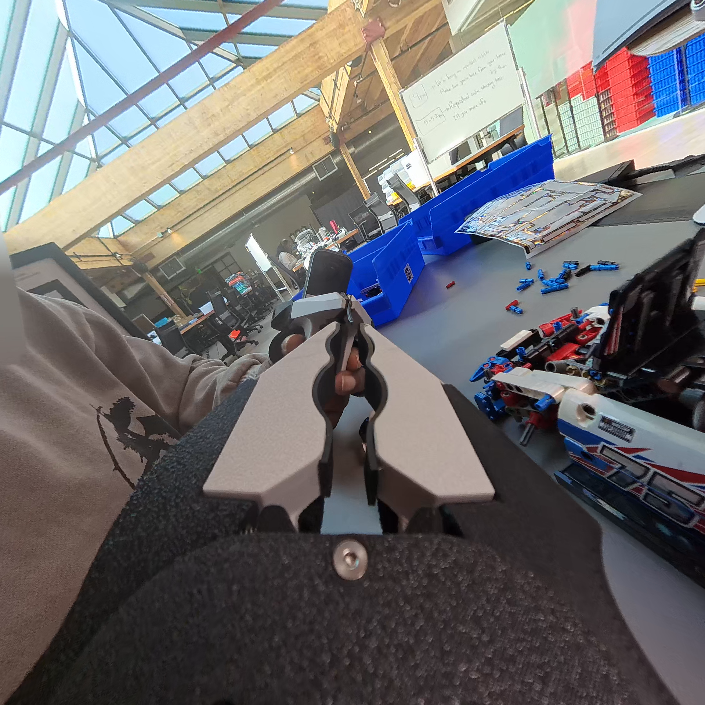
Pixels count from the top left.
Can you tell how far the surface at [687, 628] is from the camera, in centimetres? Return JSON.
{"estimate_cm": 9.9}

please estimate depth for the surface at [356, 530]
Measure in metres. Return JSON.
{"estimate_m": 0.197}

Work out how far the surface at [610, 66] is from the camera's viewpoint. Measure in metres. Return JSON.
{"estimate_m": 3.567}

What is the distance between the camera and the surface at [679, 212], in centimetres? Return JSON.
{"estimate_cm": 30.7}

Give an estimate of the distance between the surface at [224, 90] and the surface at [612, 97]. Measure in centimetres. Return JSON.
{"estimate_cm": 512.7}

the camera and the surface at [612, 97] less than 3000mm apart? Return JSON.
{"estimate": false}

